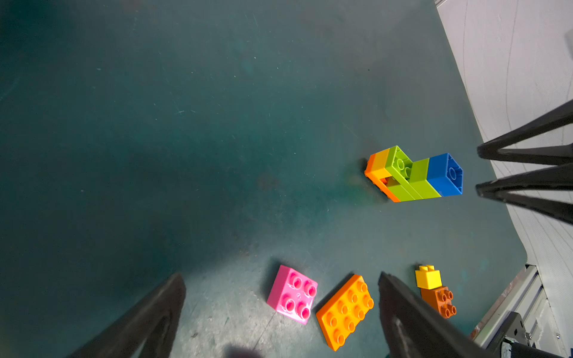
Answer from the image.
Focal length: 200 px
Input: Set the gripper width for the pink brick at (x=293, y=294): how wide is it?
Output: Roughly 3.6 cm.
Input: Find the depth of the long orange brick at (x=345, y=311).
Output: Roughly 19.0 cm.
